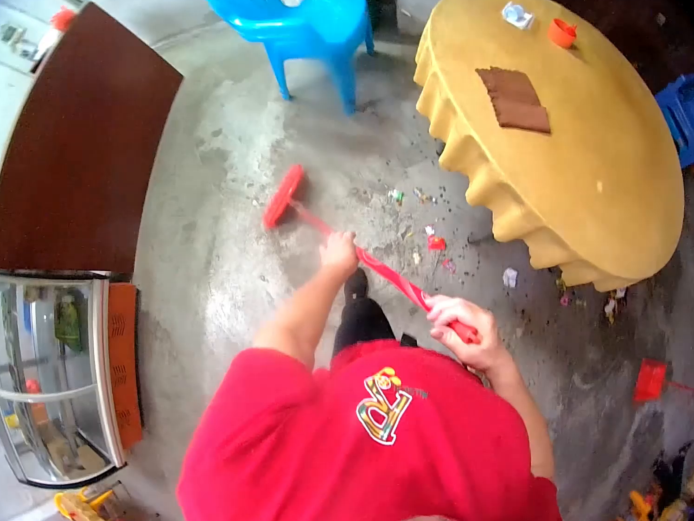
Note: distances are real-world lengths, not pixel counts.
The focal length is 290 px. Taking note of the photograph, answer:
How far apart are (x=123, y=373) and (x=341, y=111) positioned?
1.894 metres

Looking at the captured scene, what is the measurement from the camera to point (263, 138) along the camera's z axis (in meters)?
1.374

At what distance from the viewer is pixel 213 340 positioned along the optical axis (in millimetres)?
1365

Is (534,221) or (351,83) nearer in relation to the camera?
(534,221)

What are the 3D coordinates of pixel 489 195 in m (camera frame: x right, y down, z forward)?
(0.358, -0.166, 0.639)

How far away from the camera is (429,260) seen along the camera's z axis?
1.264 m

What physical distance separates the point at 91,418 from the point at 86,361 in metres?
0.348

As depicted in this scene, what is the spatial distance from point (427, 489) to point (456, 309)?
235mm

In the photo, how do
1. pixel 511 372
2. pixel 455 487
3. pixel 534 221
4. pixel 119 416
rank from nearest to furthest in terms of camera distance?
pixel 455 487 → pixel 511 372 → pixel 534 221 → pixel 119 416

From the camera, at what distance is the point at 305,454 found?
0.170 meters

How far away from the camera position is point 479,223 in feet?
3.968

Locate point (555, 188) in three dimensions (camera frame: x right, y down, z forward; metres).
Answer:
(0.487, -0.175, 0.517)

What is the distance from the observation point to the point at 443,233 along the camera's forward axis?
1.251 meters

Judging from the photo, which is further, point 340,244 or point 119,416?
point 119,416

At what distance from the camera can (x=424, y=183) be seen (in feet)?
4.200

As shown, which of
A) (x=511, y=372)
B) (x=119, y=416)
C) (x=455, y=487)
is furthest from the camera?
(x=119, y=416)

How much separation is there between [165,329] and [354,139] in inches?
58.55

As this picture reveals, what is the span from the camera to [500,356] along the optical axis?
0.323 meters

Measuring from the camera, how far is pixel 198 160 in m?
1.394

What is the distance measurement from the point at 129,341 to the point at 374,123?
1.805m

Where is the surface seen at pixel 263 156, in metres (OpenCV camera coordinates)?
(-0.429, -0.551, 1.381)

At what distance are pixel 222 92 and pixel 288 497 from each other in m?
1.839

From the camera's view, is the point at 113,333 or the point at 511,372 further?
the point at 113,333
